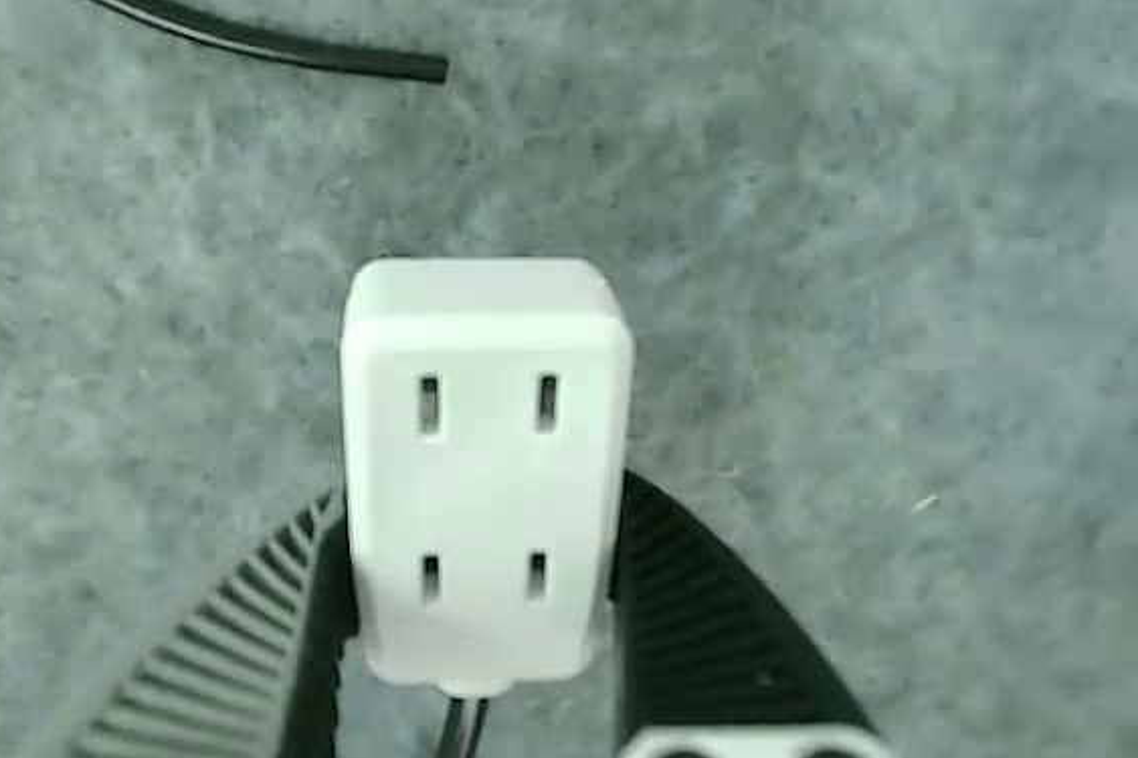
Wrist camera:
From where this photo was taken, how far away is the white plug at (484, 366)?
Estimated at 9.4 centimeters.
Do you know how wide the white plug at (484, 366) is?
About 3.1 centimeters, judging by the image.
